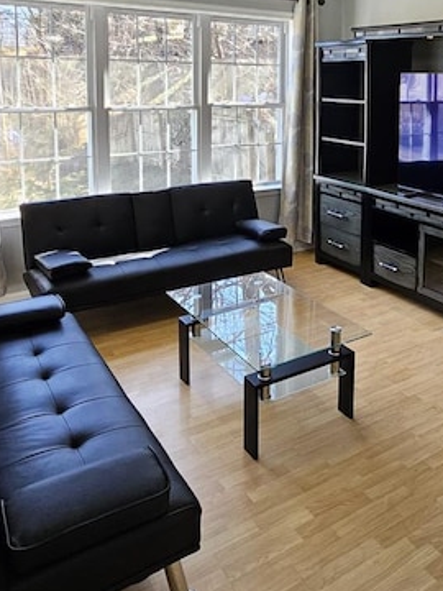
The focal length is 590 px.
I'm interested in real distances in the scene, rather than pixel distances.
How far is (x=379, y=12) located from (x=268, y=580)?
408cm

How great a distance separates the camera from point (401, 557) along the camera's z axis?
2108 millimetres

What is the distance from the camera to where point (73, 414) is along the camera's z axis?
2.28 meters

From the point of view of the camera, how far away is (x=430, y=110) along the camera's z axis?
362cm

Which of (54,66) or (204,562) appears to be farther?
(54,66)

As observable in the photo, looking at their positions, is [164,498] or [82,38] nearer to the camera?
[164,498]

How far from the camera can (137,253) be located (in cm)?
430

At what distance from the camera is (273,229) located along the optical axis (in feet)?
13.8

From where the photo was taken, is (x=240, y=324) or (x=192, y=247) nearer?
(x=240, y=324)

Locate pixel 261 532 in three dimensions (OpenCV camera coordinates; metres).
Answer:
(0.17, 0.77, 2.29)

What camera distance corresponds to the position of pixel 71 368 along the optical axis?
2594mm

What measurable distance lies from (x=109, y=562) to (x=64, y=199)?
2.82m

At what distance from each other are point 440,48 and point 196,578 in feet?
11.5

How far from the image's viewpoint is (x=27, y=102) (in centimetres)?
412

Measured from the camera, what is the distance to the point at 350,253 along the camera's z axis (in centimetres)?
455

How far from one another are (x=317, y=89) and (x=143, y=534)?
3.82 meters

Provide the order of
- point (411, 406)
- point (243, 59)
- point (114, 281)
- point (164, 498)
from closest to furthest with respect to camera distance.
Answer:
1. point (164, 498)
2. point (411, 406)
3. point (114, 281)
4. point (243, 59)

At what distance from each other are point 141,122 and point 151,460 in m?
3.17

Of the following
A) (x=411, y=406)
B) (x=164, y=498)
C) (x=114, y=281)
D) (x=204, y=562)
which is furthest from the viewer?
(x=114, y=281)

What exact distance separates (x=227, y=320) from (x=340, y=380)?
2.13 ft

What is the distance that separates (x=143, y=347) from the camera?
370 centimetres

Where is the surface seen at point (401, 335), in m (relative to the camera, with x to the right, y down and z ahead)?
(1.09, 0.23, 3.59)

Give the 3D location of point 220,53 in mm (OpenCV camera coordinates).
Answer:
(-29, -1983, 4599)
